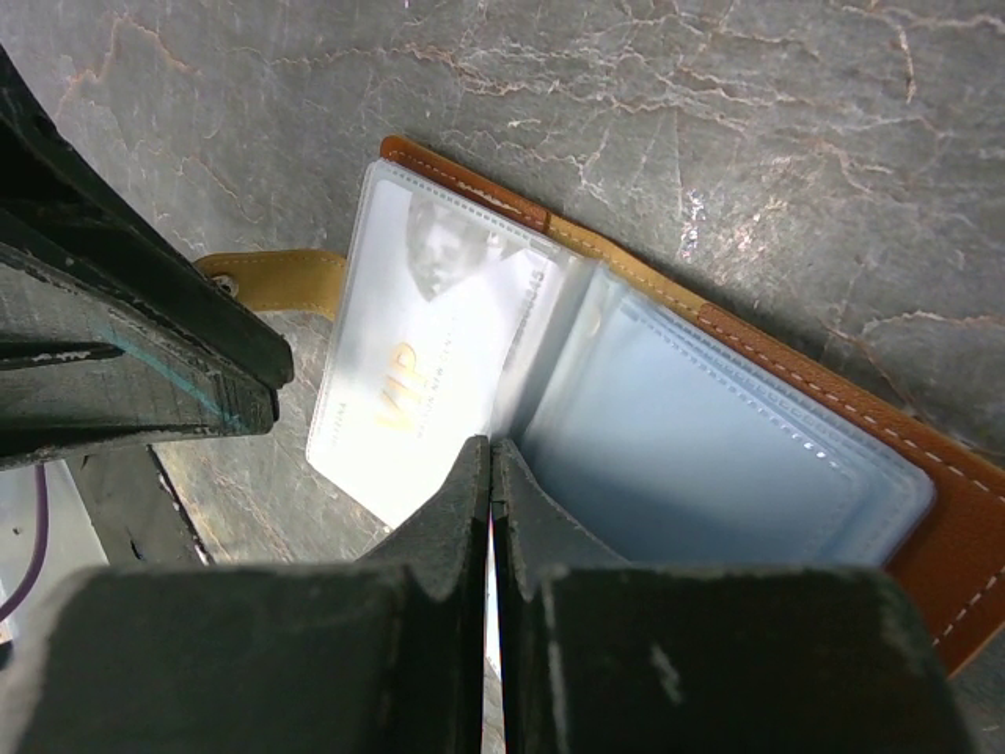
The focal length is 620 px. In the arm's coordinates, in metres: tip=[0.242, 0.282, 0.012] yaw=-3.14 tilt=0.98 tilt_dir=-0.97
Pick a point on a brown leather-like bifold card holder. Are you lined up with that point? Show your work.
Brown leather-like bifold card holder: at (947, 564)
Going straight down, the gripper lands at: (507, 446)
Offset right in the image ≈ 0.091 m
Offset up in the image ≈ -0.003 m
Image right, in the arm's axes = (cos(yaw), sin(yaw)) = (cos(-3.14), sin(-3.14)) = (-1.000, -0.002)
Image up, in the arm's axes = (-sin(yaw), cos(yaw)) = (0.002, -1.000)
Move = offset right * image right + offset up * image up = 0.091 * (-1.000, -0.002) + (-0.003) * (0.002, -1.000) = (-0.091, 0.003) m
Goal = tip + move = (0.242, 0.282) + (-0.091, 0.003) = (0.151, 0.285) m
Distance to move = sqrt((-0.091)^2 + 0.003^2) = 0.091 m
Lined up (within 0.02 m)? 0.091 >= 0.02, so no
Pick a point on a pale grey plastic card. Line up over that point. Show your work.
Pale grey plastic card: at (682, 454)
Going straight down, the gripper lands at: (507, 446)
Offset right in the image ≈ 0.050 m
Offset up in the image ≈ 0.008 m
Image right, in the arm's axes = (cos(yaw), sin(yaw)) = (cos(-3.14), sin(-3.14)) = (-1.000, -0.002)
Image up, in the arm's axes = (-sin(yaw), cos(yaw)) = (0.002, -1.000)
Move = offset right * image right + offset up * image up = 0.050 * (-1.000, -0.002) + 0.008 * (0.002, -1.000) = (-0.050, -0.008) m
Goal = tip + move = (0.242, 0.282) + (-0.050, -0.008) = (0.192, 0.274) m
Distance to move = sqrt((-0.050)^2 + (-0.008)^2) = 0.051 m
Lined up already (within 0.02 m)? 0.051 >= 0.02, so no
